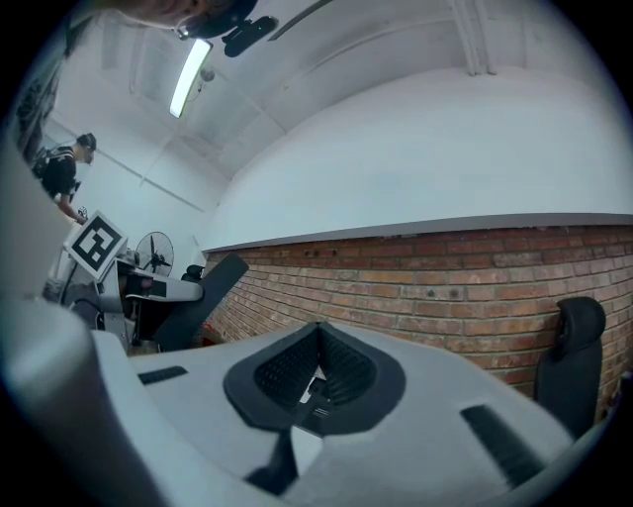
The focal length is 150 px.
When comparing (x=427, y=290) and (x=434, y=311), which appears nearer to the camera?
(x=434, y=311)

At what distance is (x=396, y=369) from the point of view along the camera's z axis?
0.052m

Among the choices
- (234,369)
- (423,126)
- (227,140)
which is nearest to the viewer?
(234,369)

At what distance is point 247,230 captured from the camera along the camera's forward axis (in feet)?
3.974

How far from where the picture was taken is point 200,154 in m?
2.347

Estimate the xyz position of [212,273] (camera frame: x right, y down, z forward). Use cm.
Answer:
(-17.1, 3.9, 20.9)

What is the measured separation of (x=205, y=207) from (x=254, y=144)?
60.66 inches

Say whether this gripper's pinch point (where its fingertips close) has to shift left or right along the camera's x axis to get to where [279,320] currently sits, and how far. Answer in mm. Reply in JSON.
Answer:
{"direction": "left", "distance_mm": 223}

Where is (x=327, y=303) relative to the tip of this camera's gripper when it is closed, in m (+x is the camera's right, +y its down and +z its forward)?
(0.053, 0.205, 0.584)

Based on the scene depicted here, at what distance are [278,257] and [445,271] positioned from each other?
37.62 inches

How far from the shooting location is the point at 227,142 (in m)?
2.056

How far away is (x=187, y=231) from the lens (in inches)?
86.03

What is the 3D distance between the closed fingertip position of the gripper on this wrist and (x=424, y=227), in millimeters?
549

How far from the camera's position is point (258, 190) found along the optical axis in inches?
56.23

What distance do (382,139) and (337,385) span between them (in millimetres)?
988

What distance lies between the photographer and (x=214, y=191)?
8.554 ft

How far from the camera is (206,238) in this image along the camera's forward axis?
232.5 centimetres

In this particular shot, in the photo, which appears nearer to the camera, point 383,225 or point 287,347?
point 287,347

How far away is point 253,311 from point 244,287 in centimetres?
26.8

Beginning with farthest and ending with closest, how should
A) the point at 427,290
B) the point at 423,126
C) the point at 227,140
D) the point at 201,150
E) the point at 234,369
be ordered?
the point at 201,150
the point at 227,140
the point at 423,126
the point at 427,290
the point at 234,369

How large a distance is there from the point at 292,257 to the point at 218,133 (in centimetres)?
282.1

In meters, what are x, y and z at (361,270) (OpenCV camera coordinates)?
(0.195, 0.095, 0.653)

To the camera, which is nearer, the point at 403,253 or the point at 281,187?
the point at 403,253

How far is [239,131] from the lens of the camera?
183.7cm

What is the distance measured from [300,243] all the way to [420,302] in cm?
73.6

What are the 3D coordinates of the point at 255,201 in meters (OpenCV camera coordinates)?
(-0.610, -0.470, 1.356)

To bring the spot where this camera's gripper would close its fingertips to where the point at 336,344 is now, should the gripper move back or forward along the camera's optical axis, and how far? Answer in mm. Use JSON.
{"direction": "back", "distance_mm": 22}
